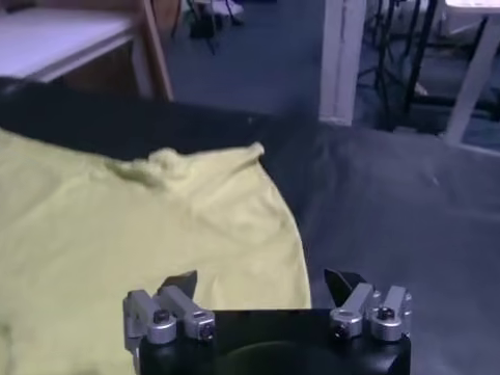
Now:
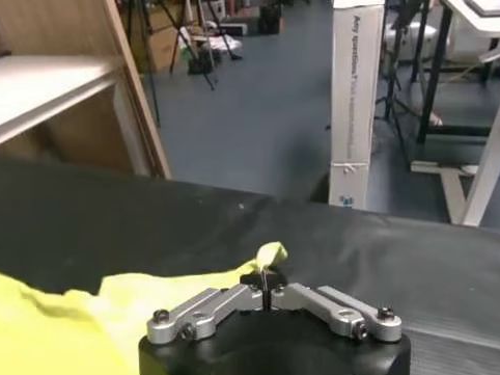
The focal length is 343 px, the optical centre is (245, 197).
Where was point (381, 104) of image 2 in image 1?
[371, 73]
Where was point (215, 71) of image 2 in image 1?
[216, 35]
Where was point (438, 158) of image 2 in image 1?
[419, 125]
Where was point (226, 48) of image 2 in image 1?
[228, 12]
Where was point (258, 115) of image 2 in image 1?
[257, 80]
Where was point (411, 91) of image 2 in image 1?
[403, 65]
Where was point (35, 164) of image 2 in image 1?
[92, 92]
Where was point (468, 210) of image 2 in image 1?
hidden
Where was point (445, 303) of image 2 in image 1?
[368, 167]
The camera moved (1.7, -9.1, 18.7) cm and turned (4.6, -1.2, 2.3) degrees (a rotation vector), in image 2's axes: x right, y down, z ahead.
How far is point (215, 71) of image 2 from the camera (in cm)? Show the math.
Same point in image 1: (216, 35)
Lens distortion: small
Corrected for the turn = (216, 35) rotated by (-4.6, 1.2, -2.3) degrees = (218, 69)
Disparity in x = 218 − 215 = 3 px, too small to triangulate
Depth by eye ≈ 351.2 cm
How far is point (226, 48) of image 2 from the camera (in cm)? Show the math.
Same point in image 1: (228, 12)
Lens distortion: small
Corrected for the turn = (228, 12) rotated by (-4.6, 1.2, -2.3) degrees = (229, 47)
Disparity in x = 229 − 226 = 3 px, too small to triangulate
Depth by eye ≈ 380.1 cm
